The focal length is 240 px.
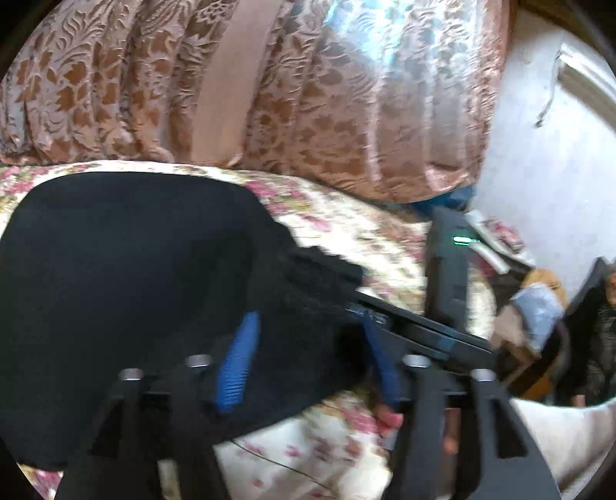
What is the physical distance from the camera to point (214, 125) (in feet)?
1.31

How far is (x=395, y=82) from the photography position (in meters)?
0.44

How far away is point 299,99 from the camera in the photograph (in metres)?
0.46

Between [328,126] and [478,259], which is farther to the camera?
[478,259]

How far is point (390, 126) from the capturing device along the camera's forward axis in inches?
20.54

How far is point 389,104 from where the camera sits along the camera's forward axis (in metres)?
0.48

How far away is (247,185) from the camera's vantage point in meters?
0.44

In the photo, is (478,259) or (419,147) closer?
(419,147)

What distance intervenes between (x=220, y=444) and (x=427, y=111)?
700mm

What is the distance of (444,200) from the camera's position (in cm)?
86.0

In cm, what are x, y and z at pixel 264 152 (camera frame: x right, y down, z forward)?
(-11.2, -26.8, 55.8)

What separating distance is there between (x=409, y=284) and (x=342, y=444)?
32.3 centimetres

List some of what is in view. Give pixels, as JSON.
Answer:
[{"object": "pale wall", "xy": [539, 154]}]

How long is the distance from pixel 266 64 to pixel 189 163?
27.1cm

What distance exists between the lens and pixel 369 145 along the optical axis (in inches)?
21.86

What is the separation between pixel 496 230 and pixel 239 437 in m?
1.06

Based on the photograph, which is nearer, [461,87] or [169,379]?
[169,379]

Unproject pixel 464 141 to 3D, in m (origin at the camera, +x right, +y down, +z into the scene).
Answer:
(0.554, -0.411, 0.635)
